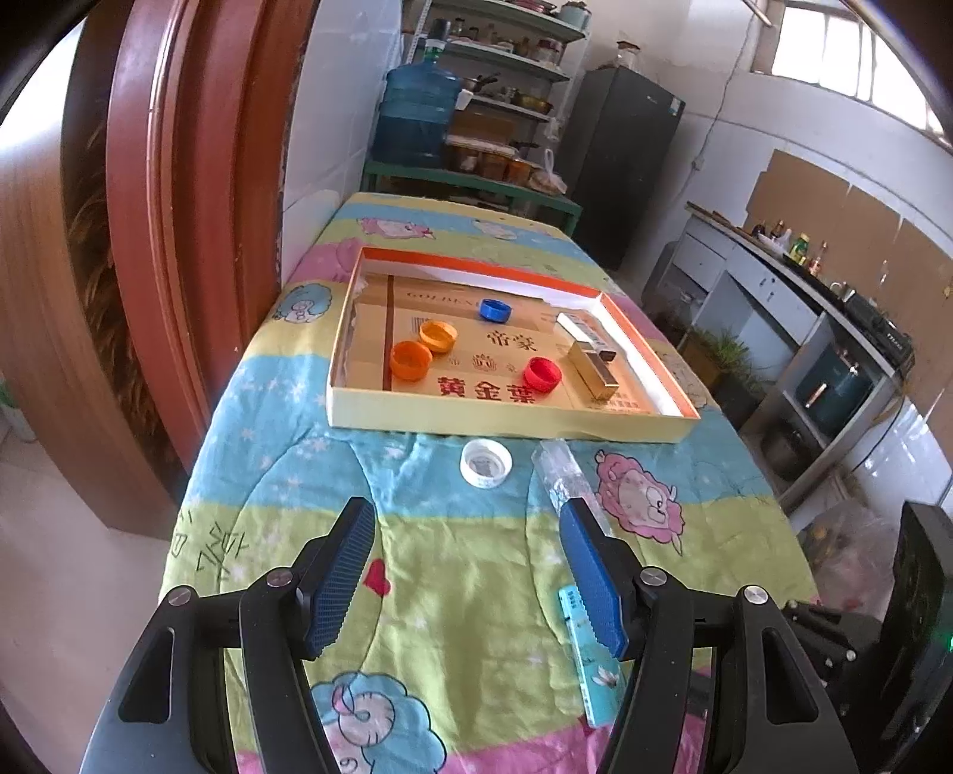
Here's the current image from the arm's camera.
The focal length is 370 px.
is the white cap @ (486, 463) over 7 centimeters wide nope
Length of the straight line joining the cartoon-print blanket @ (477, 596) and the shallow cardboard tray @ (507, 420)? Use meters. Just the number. 0.112
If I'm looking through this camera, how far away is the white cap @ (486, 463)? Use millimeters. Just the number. 226
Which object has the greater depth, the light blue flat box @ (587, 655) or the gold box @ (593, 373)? gold box
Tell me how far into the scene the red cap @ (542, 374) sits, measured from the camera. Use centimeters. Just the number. 30.8
